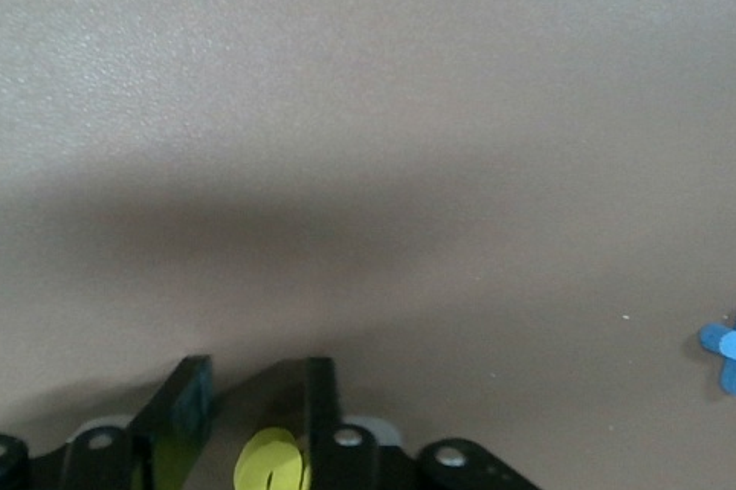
**tool tip to the yellow foam letter at pixel <271, 475>, distance please**
22 mm.

